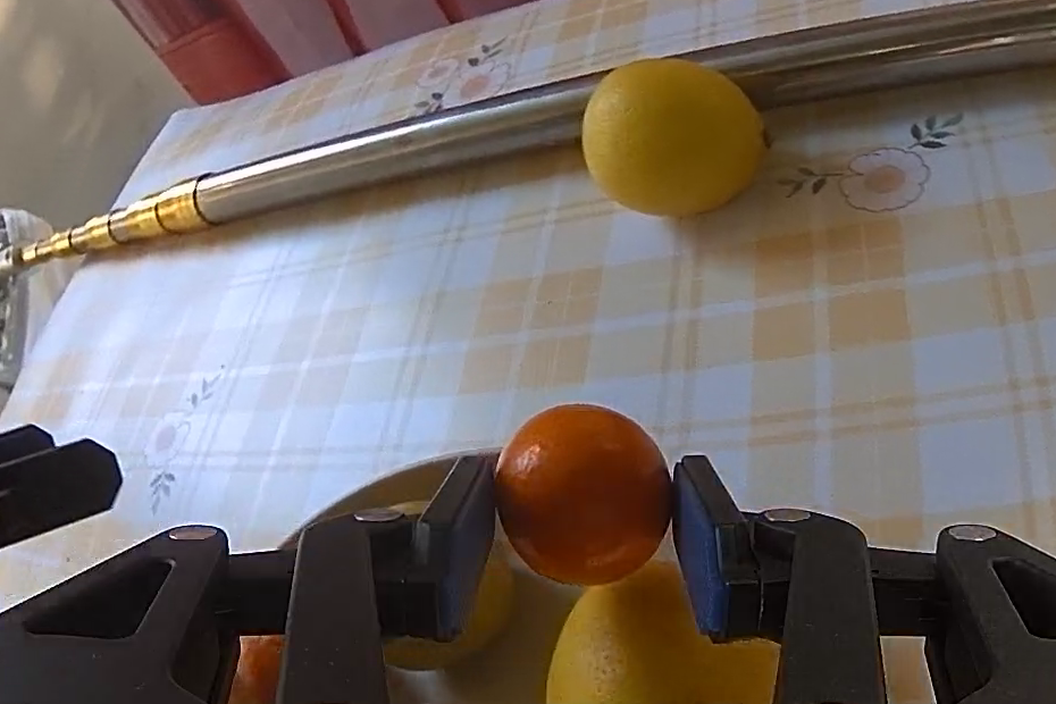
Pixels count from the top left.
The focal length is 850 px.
### The small orange seen at (x=580, y=477) is fixed. To meet it, should the large yellow citrus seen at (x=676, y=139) go farther from the camera or closer to the camera? Reply with one of those two words.
closer

### I need to know whether the large yellow citrus is narrow enough for fingers that open to 1.2 inches. Is it?
no

### Looking at the frame, which way is the large yellow citrus from the small orange seen at (x=580, y=477), up or down?
up

